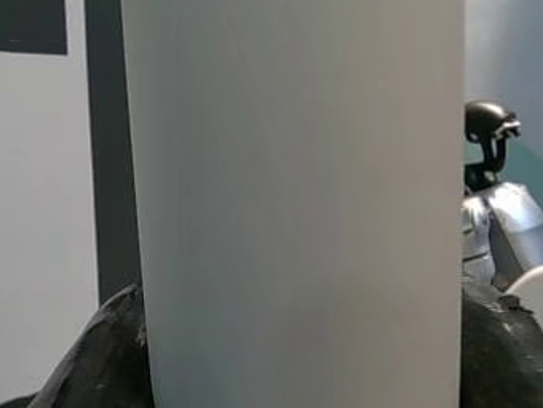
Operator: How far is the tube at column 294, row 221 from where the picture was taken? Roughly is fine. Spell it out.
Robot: fifty-seven millimetres
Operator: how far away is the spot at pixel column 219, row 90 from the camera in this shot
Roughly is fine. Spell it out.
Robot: fifty-seven millimetres
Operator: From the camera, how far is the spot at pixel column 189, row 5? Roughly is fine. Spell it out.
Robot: fifty-seven millimetres
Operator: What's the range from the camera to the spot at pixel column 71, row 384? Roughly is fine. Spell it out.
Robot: sixty-two millimetres
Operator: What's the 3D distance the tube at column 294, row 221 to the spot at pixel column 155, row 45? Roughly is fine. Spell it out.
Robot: twenty-one millimetres
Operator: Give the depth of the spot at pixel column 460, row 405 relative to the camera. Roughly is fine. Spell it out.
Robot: sixty-five millimetres
